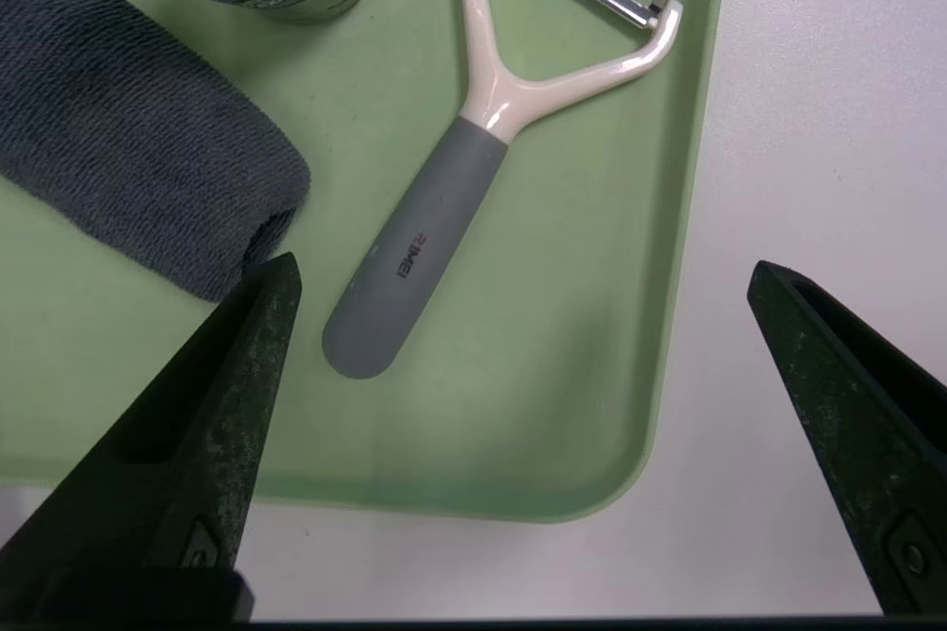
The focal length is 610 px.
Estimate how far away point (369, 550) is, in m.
0.224
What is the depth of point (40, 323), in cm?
20.3
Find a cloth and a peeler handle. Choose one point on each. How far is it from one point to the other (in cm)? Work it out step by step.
Cloth: pixel (90, 133), depth: about 14.5 cm
Peeler handle: pixel (428, 246), depth: about 17.3 cm
Difference in the image plane: about 8.3 cm
Depth difference = 17.3 - 14.5 = 2.8 cm
Distance = sqrt(difference in the image plane^2 + depth difference^2) = sqrt(8.3^2 + 2.8^2) = 8.8 cm
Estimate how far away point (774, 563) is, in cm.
22.0
